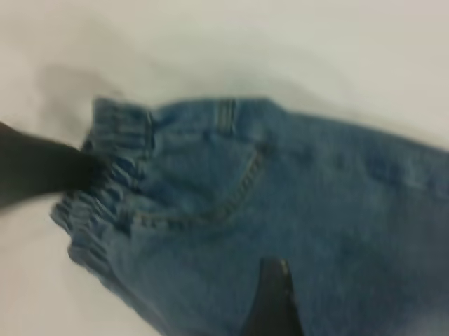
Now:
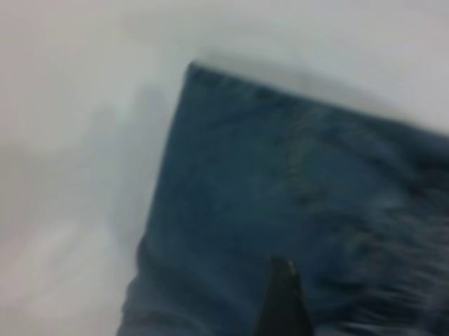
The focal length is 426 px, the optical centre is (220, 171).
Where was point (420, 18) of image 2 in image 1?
out of view
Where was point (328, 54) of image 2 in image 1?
out of view
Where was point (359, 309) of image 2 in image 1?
out of view
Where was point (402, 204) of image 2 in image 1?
out of view
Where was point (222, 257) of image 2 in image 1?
out of view
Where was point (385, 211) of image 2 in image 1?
out of view
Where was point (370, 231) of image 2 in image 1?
out of view
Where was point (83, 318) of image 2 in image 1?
out of view
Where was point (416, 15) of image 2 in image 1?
out of view
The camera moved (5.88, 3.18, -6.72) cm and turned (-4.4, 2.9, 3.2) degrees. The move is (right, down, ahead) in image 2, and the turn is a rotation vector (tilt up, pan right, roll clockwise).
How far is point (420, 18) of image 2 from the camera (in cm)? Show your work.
In image 1: out of view, so can't triangulate
Depth by eye: about 33.7 cm
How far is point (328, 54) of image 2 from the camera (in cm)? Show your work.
In image 1: out of view, so can't triangulate
Depth by eye: about 35.4 cm
